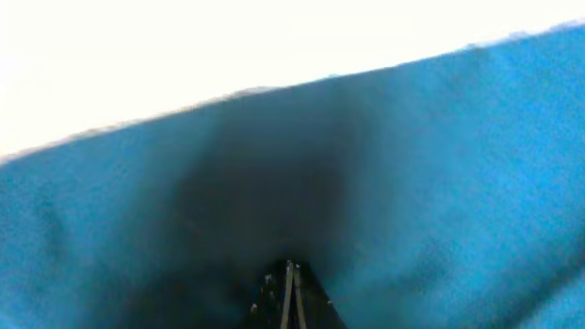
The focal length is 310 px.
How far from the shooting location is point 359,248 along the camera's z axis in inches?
3.96

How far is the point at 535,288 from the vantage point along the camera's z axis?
0.318ft

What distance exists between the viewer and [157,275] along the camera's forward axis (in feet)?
0.333

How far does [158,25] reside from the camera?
0.333 ft

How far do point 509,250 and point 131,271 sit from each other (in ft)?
0.409

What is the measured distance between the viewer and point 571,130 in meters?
0.095

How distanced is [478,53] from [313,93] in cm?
5.4

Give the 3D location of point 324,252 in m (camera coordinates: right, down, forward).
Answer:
(0.011, 0.029, 0.101)

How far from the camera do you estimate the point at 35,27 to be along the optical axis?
0.103m

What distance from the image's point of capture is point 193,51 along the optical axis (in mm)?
101

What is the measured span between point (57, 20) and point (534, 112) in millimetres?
159

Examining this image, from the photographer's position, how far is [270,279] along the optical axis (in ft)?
0.255

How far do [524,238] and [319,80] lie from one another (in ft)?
0.275

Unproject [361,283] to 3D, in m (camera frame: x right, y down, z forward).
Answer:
(0.023, 0.039, 0.101)

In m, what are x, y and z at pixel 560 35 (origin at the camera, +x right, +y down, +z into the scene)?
(0.084, -0.040, 0.095)

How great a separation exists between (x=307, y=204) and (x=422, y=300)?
0.049m

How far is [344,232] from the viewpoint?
3.96 inches
